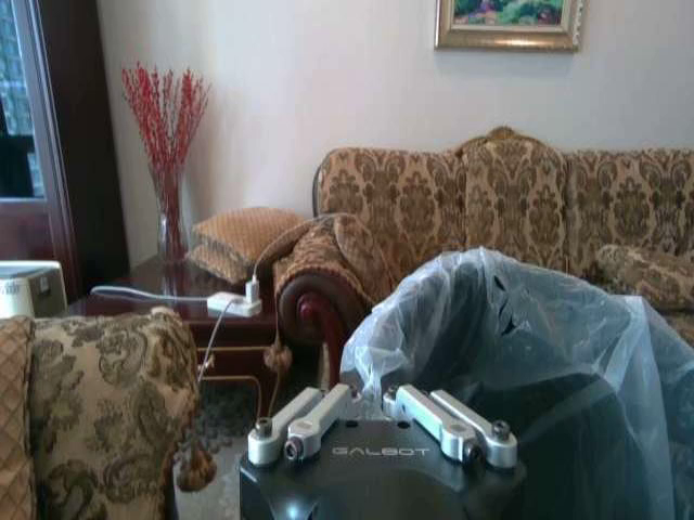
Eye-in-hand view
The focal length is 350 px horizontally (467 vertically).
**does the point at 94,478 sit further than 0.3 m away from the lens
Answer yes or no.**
Yes.

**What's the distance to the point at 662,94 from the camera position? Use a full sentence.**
The range from the camera to the point at 662,94 is 2.06 m.

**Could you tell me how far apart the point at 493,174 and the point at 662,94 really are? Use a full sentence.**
As the crow flies, the point at 493,174 to the point at 662,94 is 1.19 m.

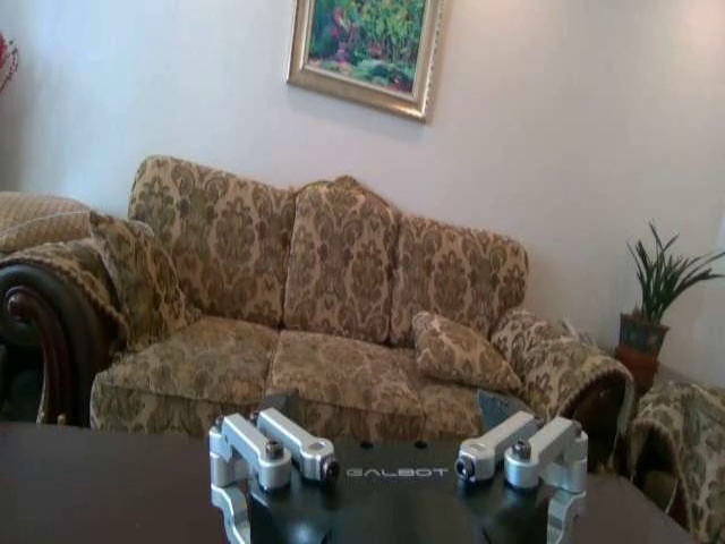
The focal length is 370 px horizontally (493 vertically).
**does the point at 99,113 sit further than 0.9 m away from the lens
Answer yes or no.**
Yes.

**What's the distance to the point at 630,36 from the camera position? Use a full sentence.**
The range from the camera to the point at 630,36 is 2.33 m.

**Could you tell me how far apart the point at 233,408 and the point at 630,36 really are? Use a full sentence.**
As the crow flies, the point at 233,408 to the point at 630,36 is 2.82 m.

